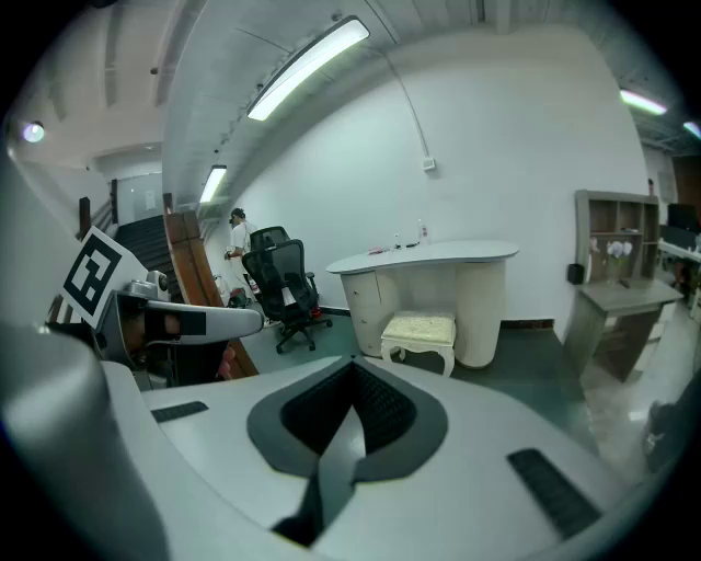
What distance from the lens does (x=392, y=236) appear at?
4.288 feet

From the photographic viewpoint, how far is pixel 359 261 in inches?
45.45

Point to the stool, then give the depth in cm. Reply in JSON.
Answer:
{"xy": [418, 330], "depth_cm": 77.3}

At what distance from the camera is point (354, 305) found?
1.121 meters

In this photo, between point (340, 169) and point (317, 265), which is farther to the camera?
point (317, 265)

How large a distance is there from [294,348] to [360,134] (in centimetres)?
212.3

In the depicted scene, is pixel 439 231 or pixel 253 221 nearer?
pixel 439 231

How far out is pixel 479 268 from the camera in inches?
26.66

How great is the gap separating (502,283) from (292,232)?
6.893ft

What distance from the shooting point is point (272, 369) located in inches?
52.23

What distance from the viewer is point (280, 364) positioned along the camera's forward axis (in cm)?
138.2

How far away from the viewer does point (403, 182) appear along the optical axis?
112.3 cm

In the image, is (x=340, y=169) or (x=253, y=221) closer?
(x=340, y=169)

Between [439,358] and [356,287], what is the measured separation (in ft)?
2.559

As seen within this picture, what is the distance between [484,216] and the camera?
0.892 metres

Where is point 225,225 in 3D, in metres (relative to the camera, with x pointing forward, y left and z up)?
(3.310, 3.032, 1.282)

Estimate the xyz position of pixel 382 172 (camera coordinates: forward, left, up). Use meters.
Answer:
(1.182, -0.254, 0.850)

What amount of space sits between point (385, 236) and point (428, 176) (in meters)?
0.570
